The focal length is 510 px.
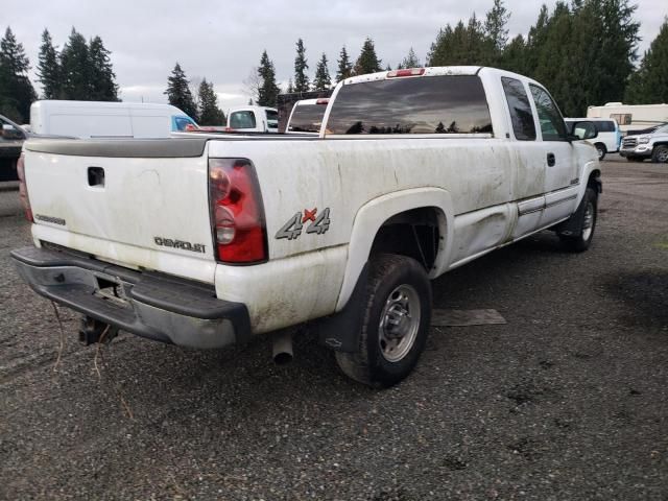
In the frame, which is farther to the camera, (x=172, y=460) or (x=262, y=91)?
(x=262, y=91)

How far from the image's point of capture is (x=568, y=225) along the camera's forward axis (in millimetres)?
5738

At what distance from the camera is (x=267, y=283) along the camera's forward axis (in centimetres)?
210

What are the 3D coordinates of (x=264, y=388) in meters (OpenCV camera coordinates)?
(-0.41, 0.81, 2.95)

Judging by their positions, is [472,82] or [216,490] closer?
[216,490]

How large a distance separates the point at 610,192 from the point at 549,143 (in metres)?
9.21

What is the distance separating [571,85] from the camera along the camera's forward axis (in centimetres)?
4809

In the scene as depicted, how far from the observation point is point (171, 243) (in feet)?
7.31

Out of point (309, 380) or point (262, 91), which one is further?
point (262, 91)

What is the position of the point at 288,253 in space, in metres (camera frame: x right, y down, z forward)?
(-0.19, 0.01, 2.17)

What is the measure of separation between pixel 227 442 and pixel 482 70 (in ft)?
10.9

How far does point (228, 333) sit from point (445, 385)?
150cm

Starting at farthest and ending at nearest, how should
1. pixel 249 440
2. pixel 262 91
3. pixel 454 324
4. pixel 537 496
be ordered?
1. pixel 262 91
2. pixel 454 324
3. pixel 249 440
4. pixel 537 496

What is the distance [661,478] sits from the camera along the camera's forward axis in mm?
2166

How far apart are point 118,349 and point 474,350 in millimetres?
2440

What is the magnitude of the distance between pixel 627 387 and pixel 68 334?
12.3ft

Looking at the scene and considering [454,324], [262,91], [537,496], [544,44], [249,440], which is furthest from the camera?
[262,91]

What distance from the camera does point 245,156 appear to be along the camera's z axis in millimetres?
2016

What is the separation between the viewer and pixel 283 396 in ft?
9.46

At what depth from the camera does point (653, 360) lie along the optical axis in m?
3.28

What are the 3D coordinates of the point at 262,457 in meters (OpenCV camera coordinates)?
(-0.33, 0.96, 2.35)

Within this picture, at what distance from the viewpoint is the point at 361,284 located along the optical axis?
256 centimetres

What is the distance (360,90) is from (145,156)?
107 inches
